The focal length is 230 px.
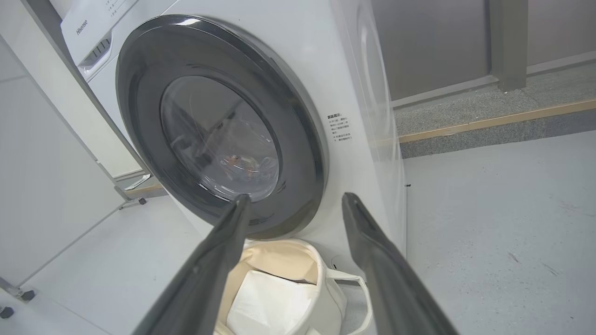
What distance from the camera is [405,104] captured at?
1.17 metres

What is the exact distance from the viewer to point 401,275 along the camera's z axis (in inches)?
2.55

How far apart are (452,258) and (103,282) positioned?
156.7 cm

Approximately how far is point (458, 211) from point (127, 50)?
923mm

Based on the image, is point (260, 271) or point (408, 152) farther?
point (408, 152)

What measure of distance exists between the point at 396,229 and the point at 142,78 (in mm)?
612

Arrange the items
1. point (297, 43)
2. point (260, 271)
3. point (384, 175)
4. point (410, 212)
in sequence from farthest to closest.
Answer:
point (410, 212) → point (260, 271) → point (384, 175) → point (297, 43)

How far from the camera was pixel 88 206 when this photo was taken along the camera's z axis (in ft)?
5.93

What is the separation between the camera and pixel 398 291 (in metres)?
0.06

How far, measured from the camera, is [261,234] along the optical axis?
0.55m

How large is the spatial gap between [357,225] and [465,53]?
4.434 feet

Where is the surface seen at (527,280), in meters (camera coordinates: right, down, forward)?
(0.508, 0.251, 0.472)

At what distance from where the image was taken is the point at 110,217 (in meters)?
2.08

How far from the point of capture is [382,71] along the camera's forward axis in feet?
2.04

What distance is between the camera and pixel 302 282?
60.1 centimetres

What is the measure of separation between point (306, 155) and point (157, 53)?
31.3 cm

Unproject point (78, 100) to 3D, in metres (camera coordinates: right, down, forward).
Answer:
(-1.814, -0.552, 1.840)

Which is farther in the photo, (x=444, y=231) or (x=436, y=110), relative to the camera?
(x=436, y=110)

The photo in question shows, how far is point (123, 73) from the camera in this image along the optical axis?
1.435 ft

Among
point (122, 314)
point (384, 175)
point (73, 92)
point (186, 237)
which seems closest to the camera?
point (384, 175)

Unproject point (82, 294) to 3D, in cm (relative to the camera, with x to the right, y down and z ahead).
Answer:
(-109.5, 65.8, 111.9)

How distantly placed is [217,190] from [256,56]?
1.299 ft

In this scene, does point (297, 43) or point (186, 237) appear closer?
point (297, 43)
